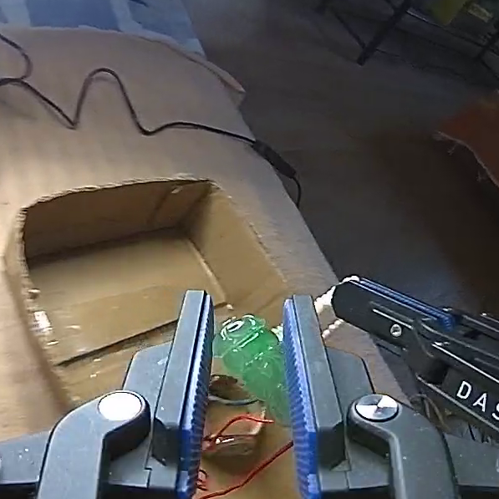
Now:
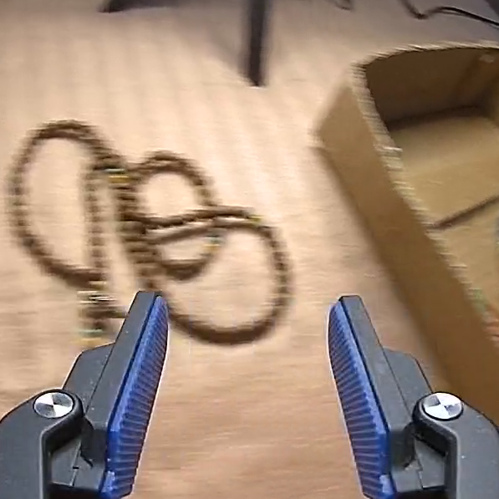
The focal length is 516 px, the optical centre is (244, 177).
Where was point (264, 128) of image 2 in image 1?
out of view
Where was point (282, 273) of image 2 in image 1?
out of view
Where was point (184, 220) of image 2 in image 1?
out of view
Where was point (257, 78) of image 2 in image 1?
out of view
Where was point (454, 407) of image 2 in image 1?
on the gripper
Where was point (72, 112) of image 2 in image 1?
out of view
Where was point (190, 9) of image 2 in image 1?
out of view
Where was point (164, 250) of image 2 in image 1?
out of view
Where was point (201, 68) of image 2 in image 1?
out of view
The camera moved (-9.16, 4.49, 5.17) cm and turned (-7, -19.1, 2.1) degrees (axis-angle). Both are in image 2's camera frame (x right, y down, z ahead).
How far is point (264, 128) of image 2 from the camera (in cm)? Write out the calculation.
Match in image 1: out of view, so can't triangulate
Depth by eye ≈ 31.8 cm
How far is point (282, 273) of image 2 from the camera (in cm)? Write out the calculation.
Match in image 1: out of view, so can't triangulate
Depth by eye ≈ 25.8 cm
